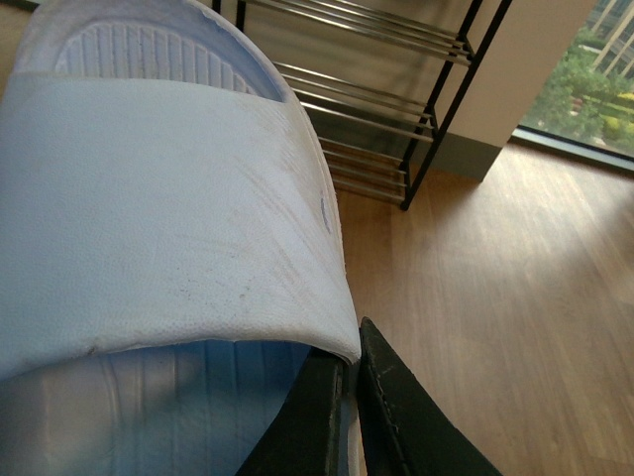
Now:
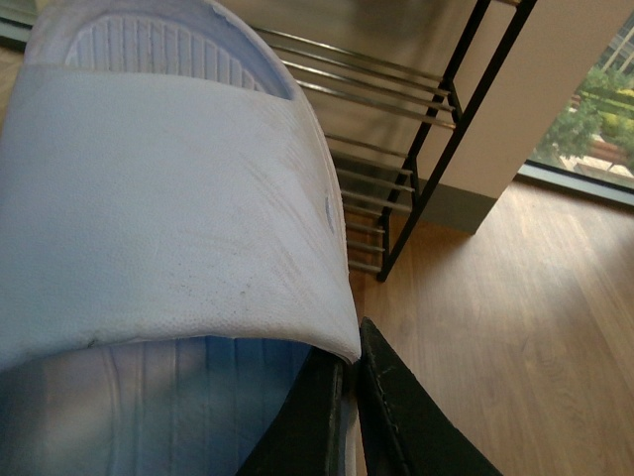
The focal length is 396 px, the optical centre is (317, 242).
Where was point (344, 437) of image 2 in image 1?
on the gripper
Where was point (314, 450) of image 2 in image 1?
on the gripper
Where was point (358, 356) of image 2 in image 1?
on the gripper
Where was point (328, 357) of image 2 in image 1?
on the gripper
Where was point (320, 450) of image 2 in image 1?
on the gripper
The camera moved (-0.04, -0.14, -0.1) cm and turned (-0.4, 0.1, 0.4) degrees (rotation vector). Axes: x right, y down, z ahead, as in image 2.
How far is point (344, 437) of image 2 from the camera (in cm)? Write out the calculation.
Match in image 1: it moves with the camera, so can't triangulate
Depth ≈ 8.0 cm
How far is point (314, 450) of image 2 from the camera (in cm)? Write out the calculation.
Match in image 1: it moves with the camera, so can't triangulate
Depth ≈ 5.9 cm
